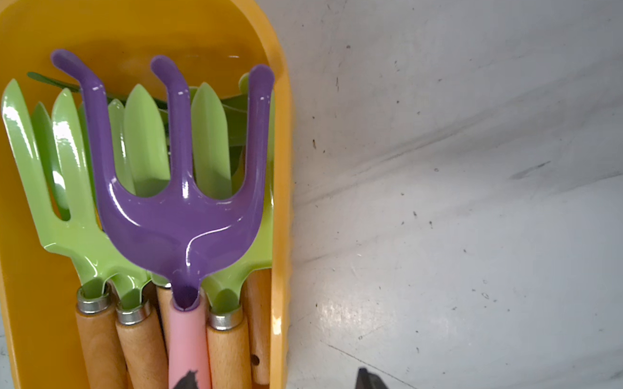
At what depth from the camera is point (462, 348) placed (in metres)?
0.18

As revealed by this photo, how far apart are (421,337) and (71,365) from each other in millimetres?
216

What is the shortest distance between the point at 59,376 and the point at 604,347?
0.30m

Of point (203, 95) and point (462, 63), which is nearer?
point (203, 95)

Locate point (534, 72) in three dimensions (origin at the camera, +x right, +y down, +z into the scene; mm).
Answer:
(102, -52, 161)

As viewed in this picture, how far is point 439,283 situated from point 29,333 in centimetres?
23.3

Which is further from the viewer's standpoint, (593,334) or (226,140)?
(593,334)

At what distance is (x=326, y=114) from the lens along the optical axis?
0.18 m

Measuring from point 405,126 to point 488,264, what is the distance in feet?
0.27

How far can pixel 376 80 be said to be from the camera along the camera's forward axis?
173 mm

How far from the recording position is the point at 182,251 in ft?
0.47

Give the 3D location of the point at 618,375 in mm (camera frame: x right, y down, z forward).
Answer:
(154, 86, 173)

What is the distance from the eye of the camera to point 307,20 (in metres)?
0.17

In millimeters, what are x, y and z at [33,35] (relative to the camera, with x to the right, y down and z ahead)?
(-137, -73, 148)

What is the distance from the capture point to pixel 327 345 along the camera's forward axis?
199 millimetres

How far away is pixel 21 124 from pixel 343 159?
6.41 inches

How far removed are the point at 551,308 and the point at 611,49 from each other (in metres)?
0.12

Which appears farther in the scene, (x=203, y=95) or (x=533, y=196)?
(x=533, y=196)

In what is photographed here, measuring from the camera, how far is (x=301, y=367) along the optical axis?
20.4 centimetres

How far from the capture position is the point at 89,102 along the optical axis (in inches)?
5.05

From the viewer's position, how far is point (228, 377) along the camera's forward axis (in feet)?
0.50
